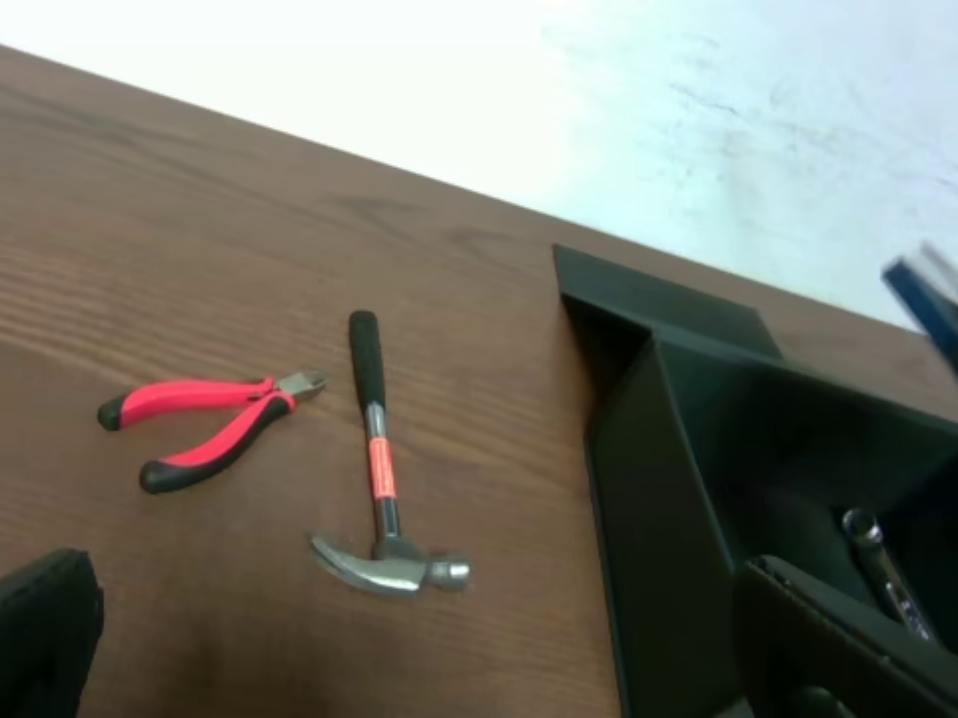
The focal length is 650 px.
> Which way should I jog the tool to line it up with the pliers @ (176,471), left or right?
left
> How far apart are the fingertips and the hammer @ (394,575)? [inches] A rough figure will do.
7 in
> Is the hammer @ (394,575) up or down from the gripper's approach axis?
down
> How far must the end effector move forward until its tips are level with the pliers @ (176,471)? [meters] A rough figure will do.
0.15 m
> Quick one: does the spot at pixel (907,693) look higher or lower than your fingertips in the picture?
lower
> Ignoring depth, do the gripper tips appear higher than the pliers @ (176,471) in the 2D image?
no
